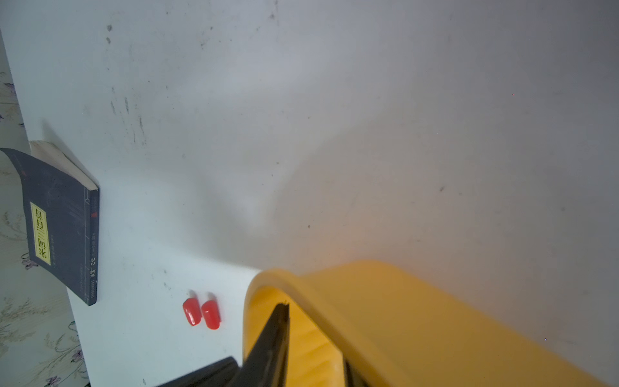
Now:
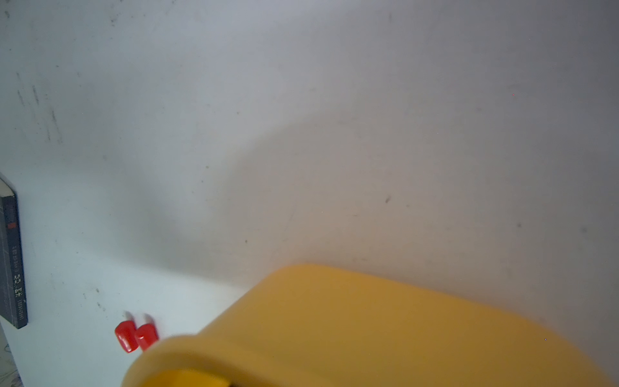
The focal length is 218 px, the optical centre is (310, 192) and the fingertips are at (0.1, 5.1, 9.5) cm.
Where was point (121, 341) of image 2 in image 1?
[187, 314]
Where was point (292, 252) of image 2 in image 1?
[350, 236]
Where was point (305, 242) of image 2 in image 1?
[363, 227]
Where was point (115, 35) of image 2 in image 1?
[204, 57]
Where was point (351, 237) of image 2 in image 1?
[407, 222]
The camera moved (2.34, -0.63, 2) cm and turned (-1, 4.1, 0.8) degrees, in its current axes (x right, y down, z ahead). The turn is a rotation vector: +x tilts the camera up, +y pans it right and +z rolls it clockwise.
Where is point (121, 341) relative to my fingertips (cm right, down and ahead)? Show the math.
Same point in image 1: (187, 314)
Lens distortion: small
Corrected for the turn = (187, 314) rotated by (1, -4.1, -0.8) degrees = (169, 316)
Shift in x = 169 - 121 = 48 px
Pixels from centre = 169 - 310 = -141 px
Depth = (focal length * move right - pixels from centre * move ahead) / shift = (218 * 2.34 - (-141) * 2) / 48 = (510.12 - (-282)) / 48 = 792.12 / 48 = 16.5 cm
Right of the camera: about -14.4 cm
Down from the camera: about 10.5 cm
Offset = (right, down, depth) - fingertips = (-14.4, 10.5, 16.5) - (0.1, 5.1, 9.5) = (-14.5, 5.4, 7.0) cm
Between the fingers? no
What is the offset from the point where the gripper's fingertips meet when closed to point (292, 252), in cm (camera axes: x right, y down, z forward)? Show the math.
Same point in image 1: (350, 236)
Lens distortion: small
Corrected for the turn = (350, 236) rotated by (1, -4.1, -0.8) degrees = (335, 231)
Shift in x = 335 - 292 = 43 px
Pixels from centre = 335 - 310 = 25 px
Depth = (focal length * move right - pixels from centre * move ahead) / shift = (218 * 2.34 - 25 * 2) / 43 = (510.12 - 50) / 43 = 460.12 / 43 = 10.7 cm
Right of the camera: about -0.9 cm
Down from the camera: about 2.7 cm
Offset = (right, down, depth) - fingertips = (-0.9, 2.7, 10.7) - (0.1, 5.1, 9.5) = (-1.0, -2.4, 1.2) cm
Between the fingers? no
